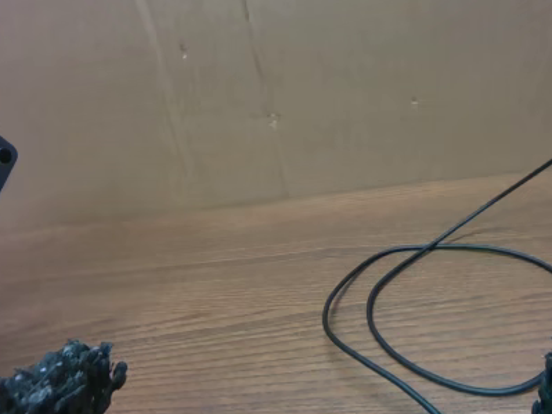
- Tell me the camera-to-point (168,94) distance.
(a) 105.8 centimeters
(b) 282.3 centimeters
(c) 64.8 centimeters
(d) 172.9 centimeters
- (c)
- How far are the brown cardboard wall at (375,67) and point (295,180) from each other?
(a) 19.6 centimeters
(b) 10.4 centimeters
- (a)
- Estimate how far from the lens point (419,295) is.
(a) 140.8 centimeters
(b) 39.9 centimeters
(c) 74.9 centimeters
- (b)
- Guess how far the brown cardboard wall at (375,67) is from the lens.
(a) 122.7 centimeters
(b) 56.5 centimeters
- (b)
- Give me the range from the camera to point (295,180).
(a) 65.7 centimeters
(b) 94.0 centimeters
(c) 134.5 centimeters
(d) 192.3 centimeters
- (a)
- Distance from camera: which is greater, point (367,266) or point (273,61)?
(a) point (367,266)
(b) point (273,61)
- (b)
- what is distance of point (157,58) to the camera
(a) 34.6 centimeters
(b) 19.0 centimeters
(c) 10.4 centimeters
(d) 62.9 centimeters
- (d)
